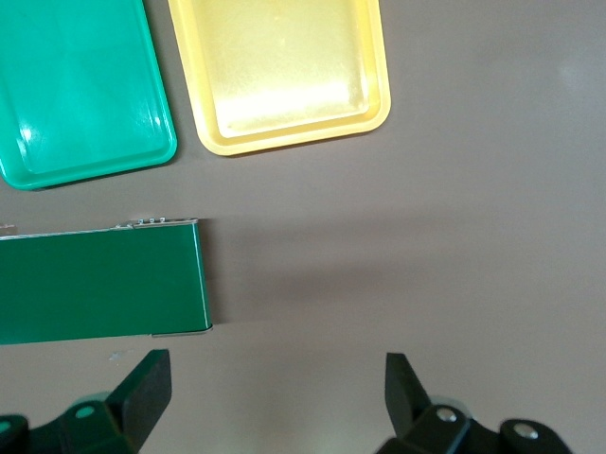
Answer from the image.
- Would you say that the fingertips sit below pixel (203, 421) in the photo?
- No.
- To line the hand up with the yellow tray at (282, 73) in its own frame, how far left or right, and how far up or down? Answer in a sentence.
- Move the gripper 17 mm to the left and 232 mm up.
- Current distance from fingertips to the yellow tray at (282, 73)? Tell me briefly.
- I'd put it at 435 mm.
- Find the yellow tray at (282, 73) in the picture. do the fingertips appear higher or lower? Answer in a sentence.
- In the picture, the fingertips appear lower than the yellow tray at (282, 73).
